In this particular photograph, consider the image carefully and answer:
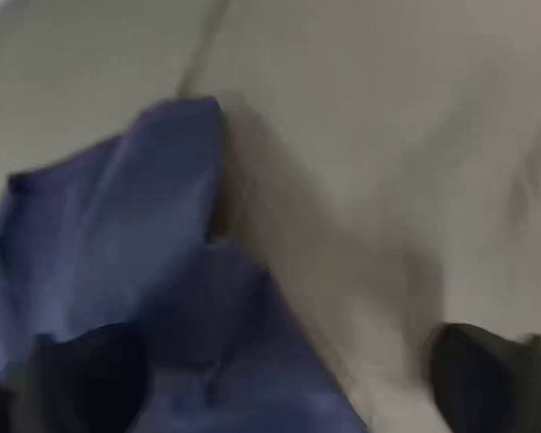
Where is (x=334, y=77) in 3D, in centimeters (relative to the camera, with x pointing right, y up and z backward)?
(3.0, 6.6, -12.6)

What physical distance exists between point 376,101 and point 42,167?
0.190 m

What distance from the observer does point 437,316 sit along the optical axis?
0.304 feet

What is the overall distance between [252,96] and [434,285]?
0.374 ft

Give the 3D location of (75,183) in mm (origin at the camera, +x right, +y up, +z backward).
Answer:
(-88, 14, -112)

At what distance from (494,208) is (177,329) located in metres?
0.131

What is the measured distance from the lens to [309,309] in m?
0.101

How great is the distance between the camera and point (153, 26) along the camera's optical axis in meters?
0.162

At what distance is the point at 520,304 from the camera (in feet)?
0.283

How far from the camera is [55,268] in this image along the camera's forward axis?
0.105 meters

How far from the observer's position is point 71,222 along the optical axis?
0.353 ft

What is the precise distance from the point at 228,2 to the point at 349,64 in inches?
3.87

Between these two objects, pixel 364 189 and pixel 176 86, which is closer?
pixel 364 189

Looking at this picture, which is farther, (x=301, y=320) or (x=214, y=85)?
(x=214, y=85)

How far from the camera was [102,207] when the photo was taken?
0.332ft

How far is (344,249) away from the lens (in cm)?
10.5

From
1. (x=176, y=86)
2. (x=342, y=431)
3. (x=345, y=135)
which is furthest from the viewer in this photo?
(x=176, y=86)

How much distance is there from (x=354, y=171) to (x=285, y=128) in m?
0.035

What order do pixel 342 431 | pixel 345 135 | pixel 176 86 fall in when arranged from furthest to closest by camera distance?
pixel 176 86 → pixel 345 135 → pixel 342 431

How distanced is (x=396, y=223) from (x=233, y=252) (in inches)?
2.42

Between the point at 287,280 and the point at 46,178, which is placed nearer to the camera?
the point at 287,280

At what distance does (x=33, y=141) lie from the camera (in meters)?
0.155

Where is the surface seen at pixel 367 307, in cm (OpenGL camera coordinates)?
(3.5, -3.3, -9.8)
